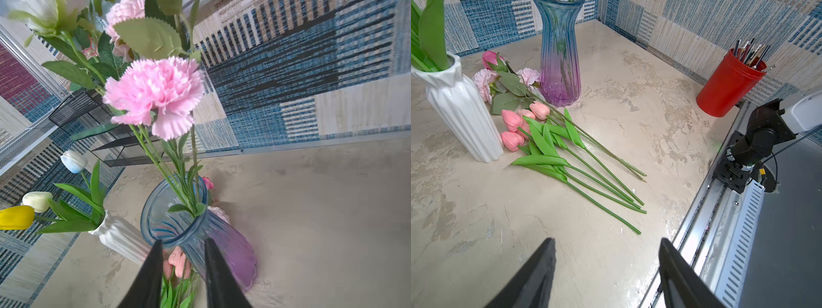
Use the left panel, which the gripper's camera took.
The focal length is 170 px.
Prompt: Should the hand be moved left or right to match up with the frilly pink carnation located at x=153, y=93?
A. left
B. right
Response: A.

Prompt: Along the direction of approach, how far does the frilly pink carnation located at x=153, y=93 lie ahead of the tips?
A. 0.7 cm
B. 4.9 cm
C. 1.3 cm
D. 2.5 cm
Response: B.

